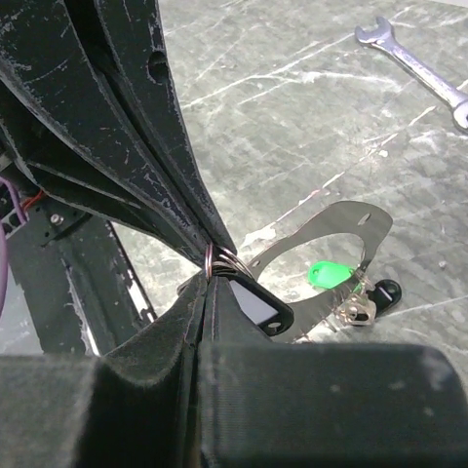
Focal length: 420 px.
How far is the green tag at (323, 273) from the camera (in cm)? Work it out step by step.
Real size ≈ 3.0 cm
Opposite edges: (309, 270), (345, 279)
Size in pixels = √((345 − 309)² + (279 − 270)²) = 37 px
Depth = focal length × real size / size in pixels = 420 × 3.0 / 37 = 34.1 cm
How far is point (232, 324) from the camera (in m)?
0.096
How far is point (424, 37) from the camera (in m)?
0.409
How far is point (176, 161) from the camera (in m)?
0.136
